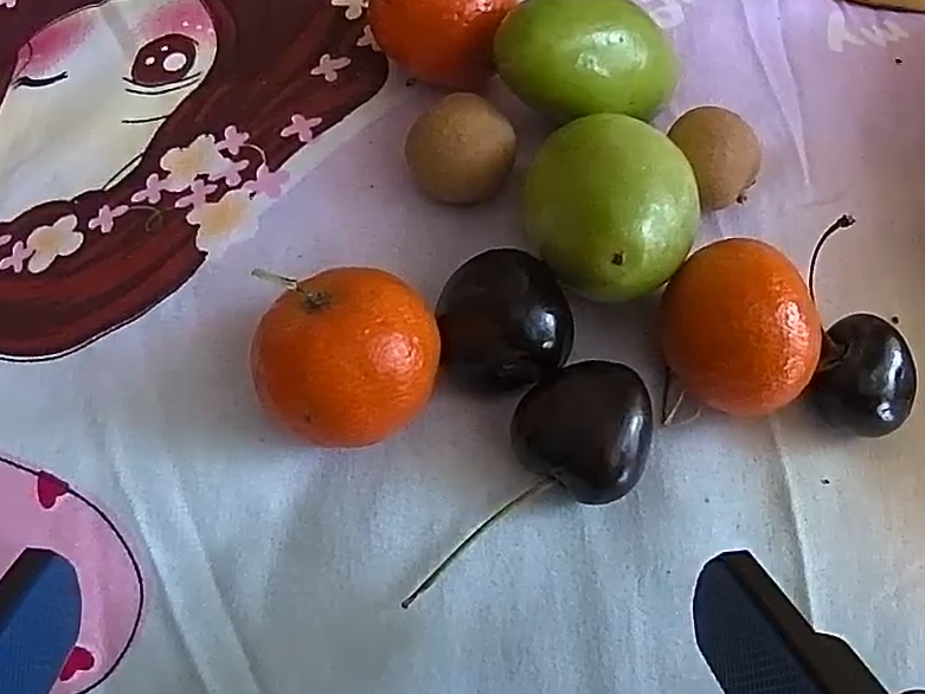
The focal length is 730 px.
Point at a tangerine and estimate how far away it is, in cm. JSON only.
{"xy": [342, 354], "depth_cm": 13.2}
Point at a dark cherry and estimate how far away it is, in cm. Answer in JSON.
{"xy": [501, 307], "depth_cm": 14.3}
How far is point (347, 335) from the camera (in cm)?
13.2
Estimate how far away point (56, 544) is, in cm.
14.6
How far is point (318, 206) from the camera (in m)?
0.173
